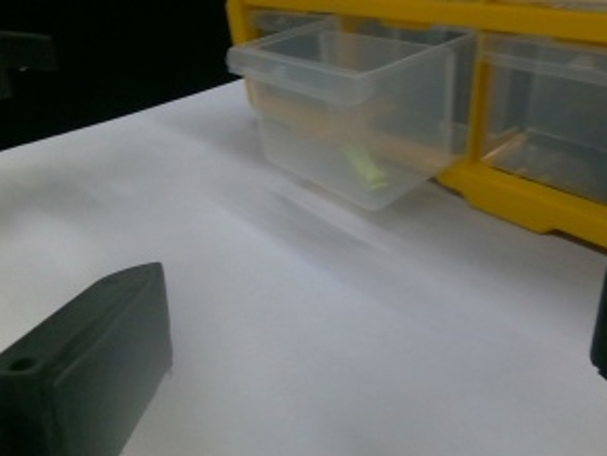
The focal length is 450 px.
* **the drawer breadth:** 13.9 cm
